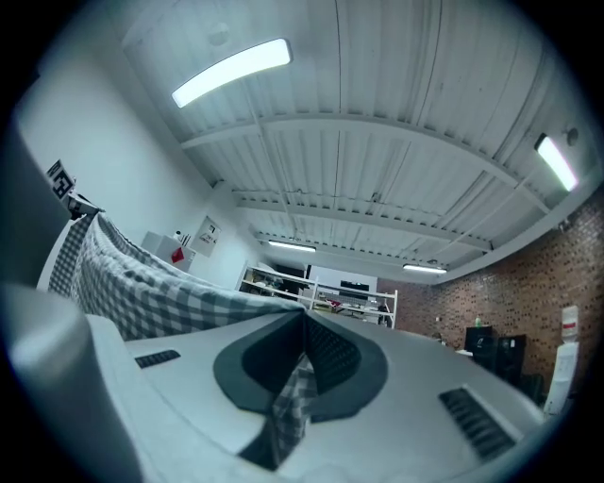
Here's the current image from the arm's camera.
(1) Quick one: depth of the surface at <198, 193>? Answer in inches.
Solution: 75.6 inches.
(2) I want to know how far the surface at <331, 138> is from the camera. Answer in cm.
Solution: 127.6 centimeters.
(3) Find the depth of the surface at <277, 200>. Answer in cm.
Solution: 249.2 centimeters.
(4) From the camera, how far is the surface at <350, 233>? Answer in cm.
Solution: 285.5 centimeters.
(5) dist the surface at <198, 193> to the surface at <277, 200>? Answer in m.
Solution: 1.362 meters.
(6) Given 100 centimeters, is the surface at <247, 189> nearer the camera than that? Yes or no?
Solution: No.
